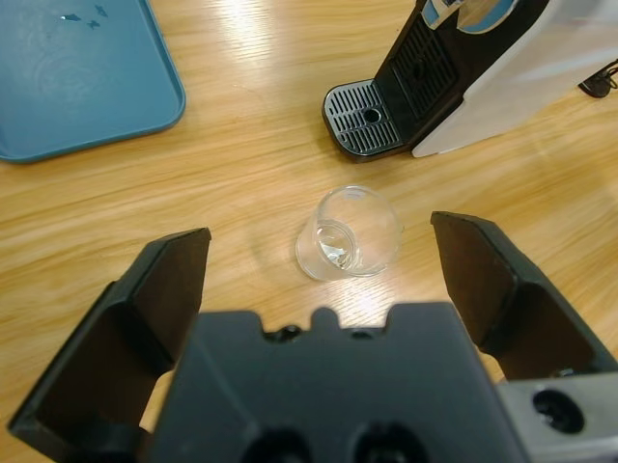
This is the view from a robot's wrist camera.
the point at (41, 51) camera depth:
251 mm
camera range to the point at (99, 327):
66 mm
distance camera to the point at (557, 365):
65 mm
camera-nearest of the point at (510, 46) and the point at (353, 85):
the point at (510, 46)
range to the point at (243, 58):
310 mm
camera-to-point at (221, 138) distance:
286 mm
